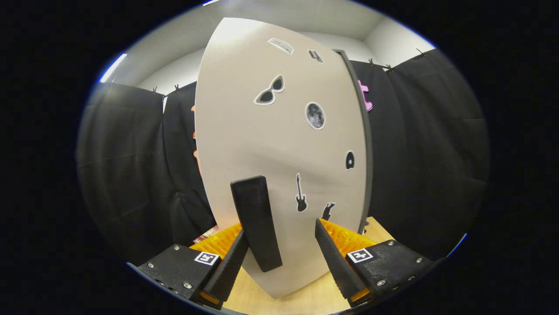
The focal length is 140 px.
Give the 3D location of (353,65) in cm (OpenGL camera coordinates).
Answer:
(50.4, 80.3, -69.3)

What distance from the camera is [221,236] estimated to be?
103 millimetres

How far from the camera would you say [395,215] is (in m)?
0.779

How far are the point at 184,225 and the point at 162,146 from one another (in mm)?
720

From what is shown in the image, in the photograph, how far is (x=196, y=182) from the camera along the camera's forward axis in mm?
861

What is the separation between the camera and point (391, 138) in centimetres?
73.5

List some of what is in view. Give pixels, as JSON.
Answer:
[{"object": "dark strip", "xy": [368, 144]}]

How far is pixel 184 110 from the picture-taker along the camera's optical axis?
31.84 inches

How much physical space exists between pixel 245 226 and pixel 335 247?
8.2 centimetres

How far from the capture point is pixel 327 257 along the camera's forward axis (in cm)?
9.0

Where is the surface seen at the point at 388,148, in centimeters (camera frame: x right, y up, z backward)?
(68.4, 11.3, -74.9)

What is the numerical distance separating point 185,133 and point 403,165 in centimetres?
155.0

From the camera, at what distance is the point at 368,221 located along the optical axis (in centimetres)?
70.5

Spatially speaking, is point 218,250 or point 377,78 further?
point 377,78

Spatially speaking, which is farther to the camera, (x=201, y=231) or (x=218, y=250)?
(x=201, y=231)

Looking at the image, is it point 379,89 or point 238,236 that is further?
point 379,89

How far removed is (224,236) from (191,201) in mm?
1028

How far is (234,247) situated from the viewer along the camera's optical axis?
9.0 centimetres
